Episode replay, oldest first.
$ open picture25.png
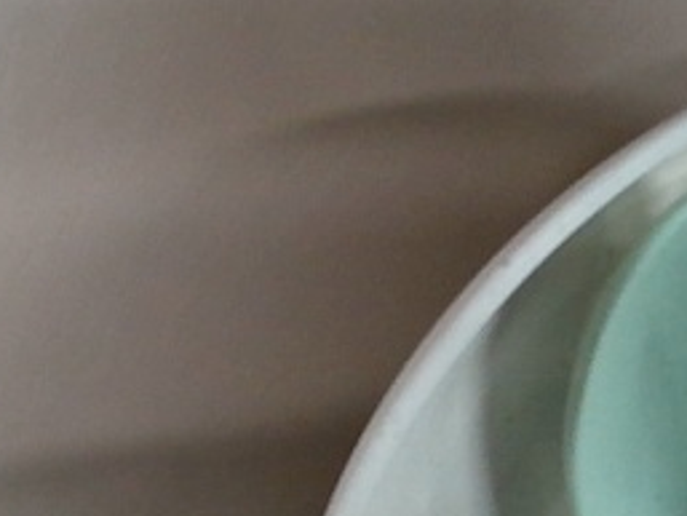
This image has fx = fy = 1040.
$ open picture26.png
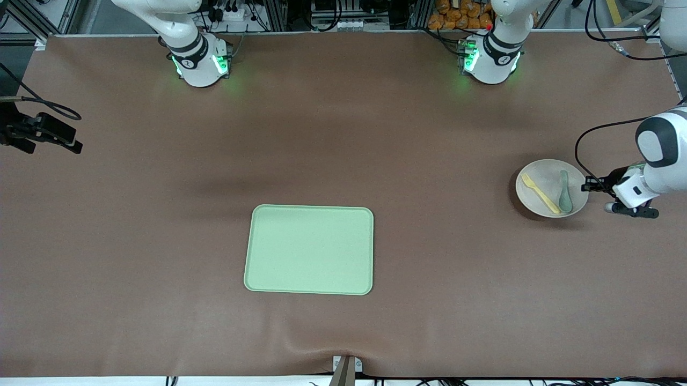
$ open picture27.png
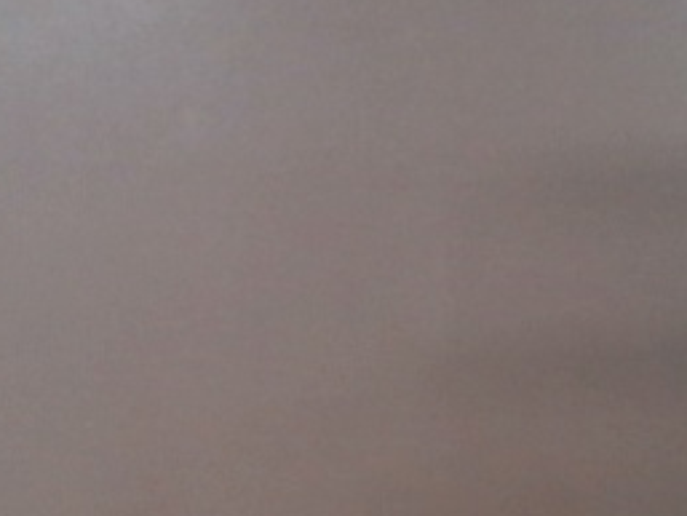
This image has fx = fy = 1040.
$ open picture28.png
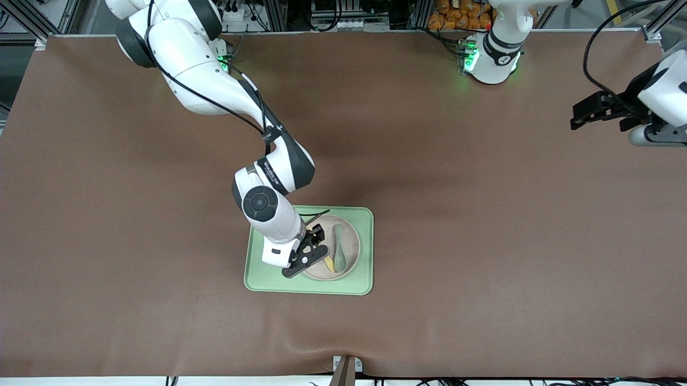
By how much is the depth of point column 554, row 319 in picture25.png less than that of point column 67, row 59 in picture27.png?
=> 15.8 in.
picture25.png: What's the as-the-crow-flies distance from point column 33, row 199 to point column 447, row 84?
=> 3.2 in.
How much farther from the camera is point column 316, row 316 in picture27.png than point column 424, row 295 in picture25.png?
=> 15.7 in.
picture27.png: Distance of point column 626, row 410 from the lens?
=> 24.5 in.
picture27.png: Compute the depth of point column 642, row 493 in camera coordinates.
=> 24.9 in.
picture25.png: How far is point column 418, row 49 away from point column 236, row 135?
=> 1.5 in.
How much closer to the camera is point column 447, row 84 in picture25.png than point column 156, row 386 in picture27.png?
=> 16.4 in.
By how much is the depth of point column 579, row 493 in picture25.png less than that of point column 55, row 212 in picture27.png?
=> 16.5 in.
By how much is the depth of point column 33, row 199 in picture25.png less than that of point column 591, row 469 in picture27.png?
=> 16.9 in.
